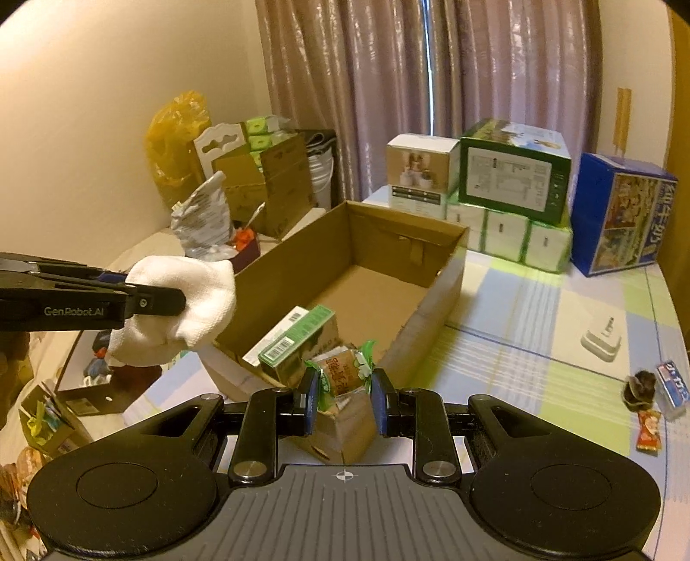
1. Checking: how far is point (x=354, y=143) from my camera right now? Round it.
about 165 cm
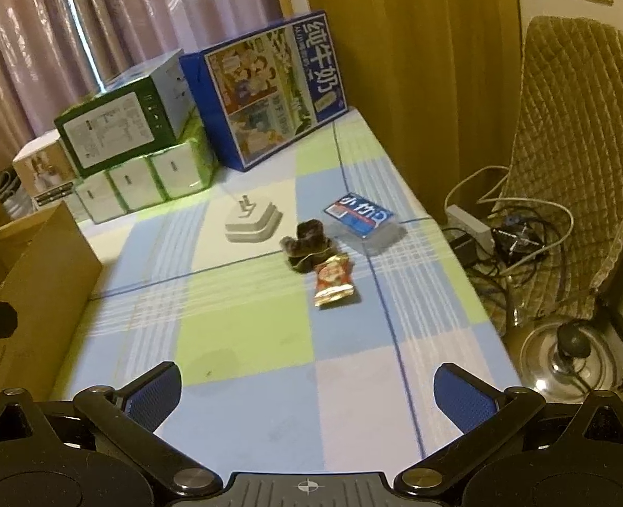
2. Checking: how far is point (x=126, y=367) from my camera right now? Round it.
about 39 cm
